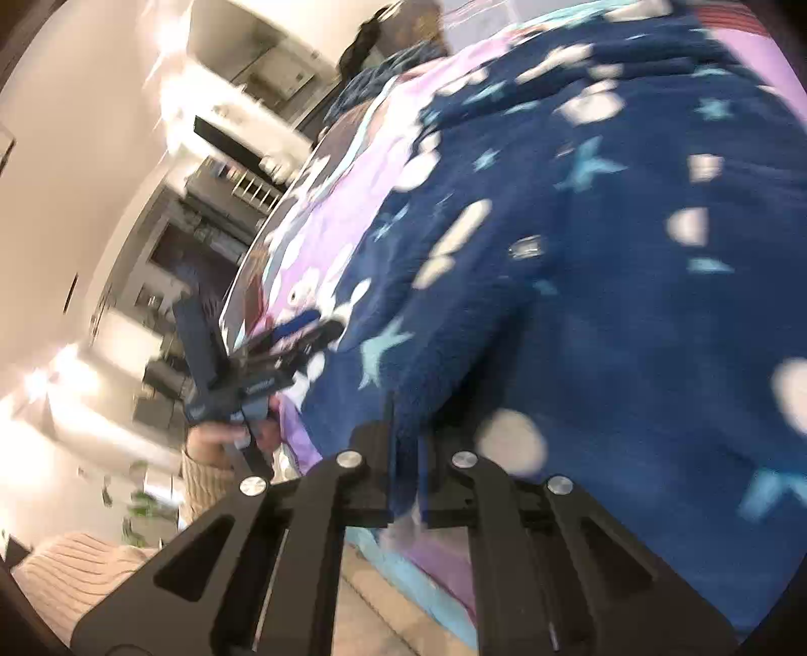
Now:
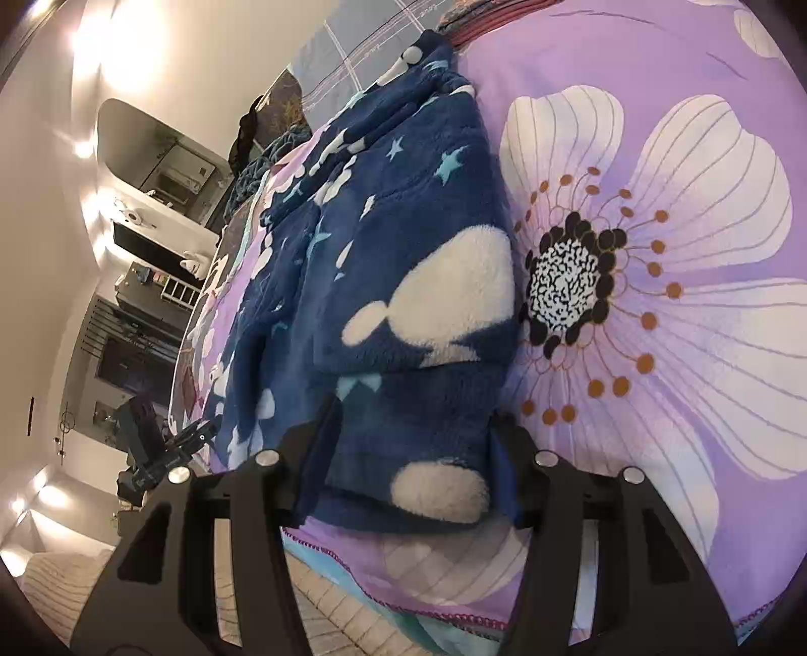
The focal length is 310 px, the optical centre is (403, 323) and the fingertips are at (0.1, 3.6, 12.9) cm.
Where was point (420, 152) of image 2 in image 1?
[757, 134]
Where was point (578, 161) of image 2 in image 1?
out of view
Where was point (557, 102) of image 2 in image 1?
out of view
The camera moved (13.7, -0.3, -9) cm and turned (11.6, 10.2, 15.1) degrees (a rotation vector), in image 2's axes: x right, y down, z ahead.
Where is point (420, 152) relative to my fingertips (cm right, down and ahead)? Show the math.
In image 1: (757, 134)
Lens distortion: too large to triangulate
Depth: about 20.4 cm
Right of the camera: about 1.3 cm
Down from the camera: about -12.6 cm
Offset = (right, down, depth) - fingertips = (1.3, -12.6, 20.4) - (0.1, 3.6, 12.9) = (1.2, -16.2, 7.5) cm
Between the fingers? no
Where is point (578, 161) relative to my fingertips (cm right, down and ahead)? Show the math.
In image 1: out of view, so can't triangulate
Depth: about 11.4 cm
Right of the camera: about 8.3 cm
Down from the camera: about -7.6 cm
Offset = (right, down, depth) - fingertips = (8.3, -7.6, 11.4) - (0.1, 3.6, 12.9) = (8.2, -11.2, -1.5) cm
Between the fingers? no
